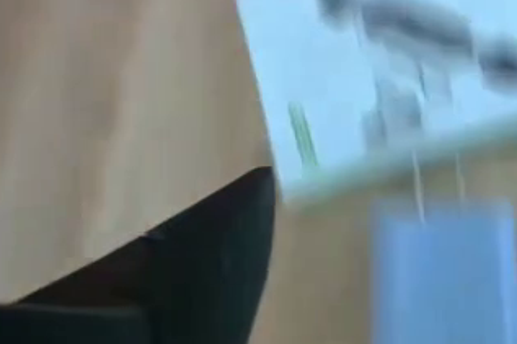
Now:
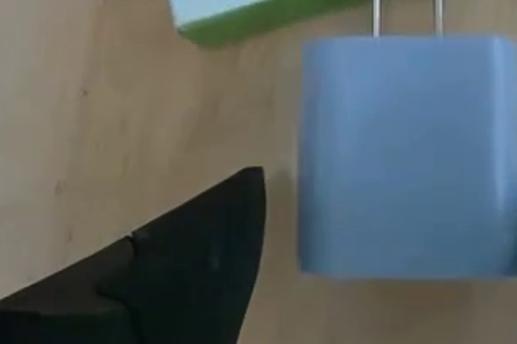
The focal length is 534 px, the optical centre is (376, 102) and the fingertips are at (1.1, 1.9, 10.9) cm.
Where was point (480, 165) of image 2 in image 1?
[493, 305]
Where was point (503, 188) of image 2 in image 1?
[509, 318]
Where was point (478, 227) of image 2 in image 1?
[494, 342]
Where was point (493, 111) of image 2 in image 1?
[500, 267]
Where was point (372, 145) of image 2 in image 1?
[421, 291]
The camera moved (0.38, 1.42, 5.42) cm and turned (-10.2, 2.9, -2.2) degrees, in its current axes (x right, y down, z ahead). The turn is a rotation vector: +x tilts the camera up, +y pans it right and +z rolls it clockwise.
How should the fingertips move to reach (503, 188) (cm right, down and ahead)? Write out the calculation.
Match in image 1: (509, 318)
Lens distortion: small
Corrected for the turn = (509, 318) rotated by (10.2, -2.9, 2.2) degrees = (468, 216)
Disparity in x = 468 - 503 = -35 px
Pixels from centre = 468 - 376 = 92 px
Depth = (focal length * move right - pixels from centre * move ahead) / disparity = (534 * 0.38 - 92 * 5.42) / (-35) = (202.92 - 498.64) / (-35) = -295.72 / (-35) = 8.4 cm
Right of the camera = (x - centre x) * depth / focal length = (503 - 376) * 8.4 / 534 = 2.0 cm
Down from the camera = (y - centre y) * depth / focal length = (188 - 102) * 8.4 / 534 = 1.4 cm
From the fingertips = (right, down, depth) - fingertips = (2.0, 1.4, 8.4) - (1.1, 1.9, 10.9) = (0.9, -0.5, -2.5) cm
Between the fingers? maybe
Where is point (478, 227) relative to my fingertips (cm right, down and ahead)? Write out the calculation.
Match in image 1: (494, 342)
Lens distortion: small
Corrected for the turn = (494, 342) rotated by (10.2, -2.9, 2.2) degrees = (453, 237)
Disparity in x = 453 - 478 = -25 px
Pixels from centre = 453 - 376 = 77 px
Depth = (focal length * move right - pixels from centre * move ahead) / disparity = (534 * 0.38 - 77 * 5.42) / (-25) = (202.92 - 417.34) / (-25) = -214.42 / (-25) = 8.6 cm
Right of the camera = (x - centre x) * depth / focal length = (478 - 376) * 8.6 / 534 = 1.6 cm
Down from the camera = (y - centre y) * depth / focal length = (227 - 102) * 8.6 / 534 = 2.0 cm
From the fingertips = (right, down, depth) - fingertips = (1.6, 2.0, 8.6) - (1.1, 1.9, 10.9) = (0.5, 0.1, -2.3) cm
Between the fingers? yes
